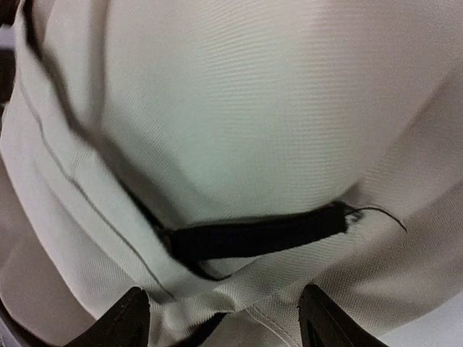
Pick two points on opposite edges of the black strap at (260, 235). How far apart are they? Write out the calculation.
Physical size: about 1.3 cm
Endpoints: (258, 221), (263, 254)
Size in pixels = sqrt((263 - 258)^2 + (254 - 221)^2) = 33 px
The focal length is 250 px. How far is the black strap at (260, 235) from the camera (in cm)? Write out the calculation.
Distance from the camera = focal length * physical size / size in pixels = 250 * 1.3 / 33 = 9.8 cm
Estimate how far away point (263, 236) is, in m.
0.094
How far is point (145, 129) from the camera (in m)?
0.106
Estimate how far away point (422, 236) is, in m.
0.082
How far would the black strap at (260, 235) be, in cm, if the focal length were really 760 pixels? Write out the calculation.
Distance from the camera = focal length * physical size / size in pixels = 760 * 1.3 / 33 = 29.9 cm
